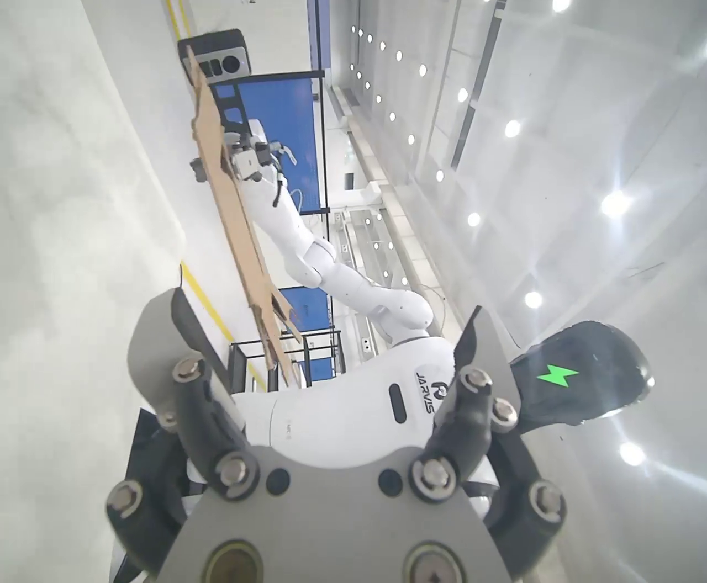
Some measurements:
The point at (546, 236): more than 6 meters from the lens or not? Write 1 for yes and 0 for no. 0
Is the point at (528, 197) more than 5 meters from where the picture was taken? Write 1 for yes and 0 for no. 0
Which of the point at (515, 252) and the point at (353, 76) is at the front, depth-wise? point at (515, 252)
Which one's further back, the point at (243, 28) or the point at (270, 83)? point at (270, 83)
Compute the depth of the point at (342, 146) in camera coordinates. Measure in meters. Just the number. 6.18
